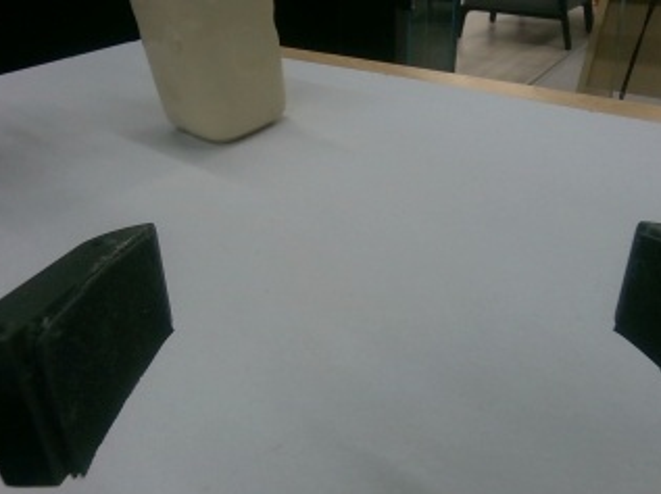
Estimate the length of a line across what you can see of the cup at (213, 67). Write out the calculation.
Actual span ≈ 9.7 cm
Edge pixels: (152, 74), (281, 60)
Apparent span = sqrt((281 - 152)^2 + (74 - 60)^2) = 130 px
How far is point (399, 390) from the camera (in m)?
0.171
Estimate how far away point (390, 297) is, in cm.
21.2
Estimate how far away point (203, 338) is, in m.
0.196
